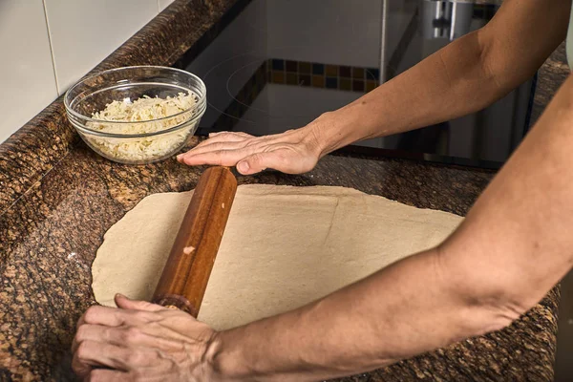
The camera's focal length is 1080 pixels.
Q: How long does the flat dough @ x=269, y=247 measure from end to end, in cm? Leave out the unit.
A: 48
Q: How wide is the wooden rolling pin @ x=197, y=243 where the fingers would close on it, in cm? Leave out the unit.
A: 5
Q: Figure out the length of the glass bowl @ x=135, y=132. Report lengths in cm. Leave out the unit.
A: 20
